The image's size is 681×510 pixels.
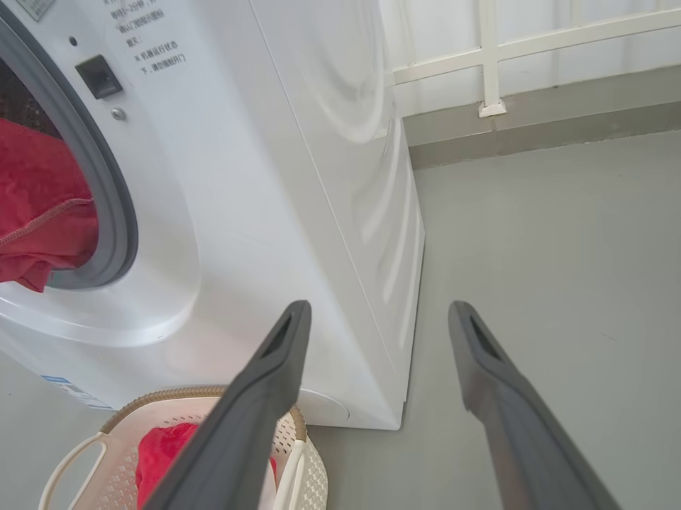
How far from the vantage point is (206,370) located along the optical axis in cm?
42.1

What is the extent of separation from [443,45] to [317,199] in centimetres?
88.6

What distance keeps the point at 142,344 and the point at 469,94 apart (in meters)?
1.016

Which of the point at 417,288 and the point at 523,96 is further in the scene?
the point at 523,96

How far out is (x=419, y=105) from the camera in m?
1.059

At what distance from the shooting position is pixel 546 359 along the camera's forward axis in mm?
452

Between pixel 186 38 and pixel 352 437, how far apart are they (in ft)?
1.530

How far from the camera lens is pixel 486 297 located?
1.852ft

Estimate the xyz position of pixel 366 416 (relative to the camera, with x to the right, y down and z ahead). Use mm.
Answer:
(31, 192, 412)

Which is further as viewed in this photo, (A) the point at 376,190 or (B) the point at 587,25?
(B) the point at 587,25

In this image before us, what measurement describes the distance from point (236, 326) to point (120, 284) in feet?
0.462

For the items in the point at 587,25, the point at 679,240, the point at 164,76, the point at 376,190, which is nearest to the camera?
the point at 164,76

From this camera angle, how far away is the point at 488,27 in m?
0.824

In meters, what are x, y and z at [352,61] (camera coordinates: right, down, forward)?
(0.013, -0.203, 0.365)

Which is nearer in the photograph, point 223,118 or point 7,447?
point 223,118

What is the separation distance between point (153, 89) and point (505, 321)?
51.7 centimetres

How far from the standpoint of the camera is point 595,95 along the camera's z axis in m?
0.839

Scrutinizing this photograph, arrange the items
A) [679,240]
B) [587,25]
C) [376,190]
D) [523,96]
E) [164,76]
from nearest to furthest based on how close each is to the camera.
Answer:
[164,76] < [376,190] < [679,240] < [587,25] < [523,96]

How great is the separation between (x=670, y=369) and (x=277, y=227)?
492 mm

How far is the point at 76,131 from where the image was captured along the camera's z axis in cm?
25.3

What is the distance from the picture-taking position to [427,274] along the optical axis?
2.148ft

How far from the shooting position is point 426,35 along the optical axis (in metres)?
0.918

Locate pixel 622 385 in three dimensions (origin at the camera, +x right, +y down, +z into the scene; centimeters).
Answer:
(34.2, 16.0, 39.2)
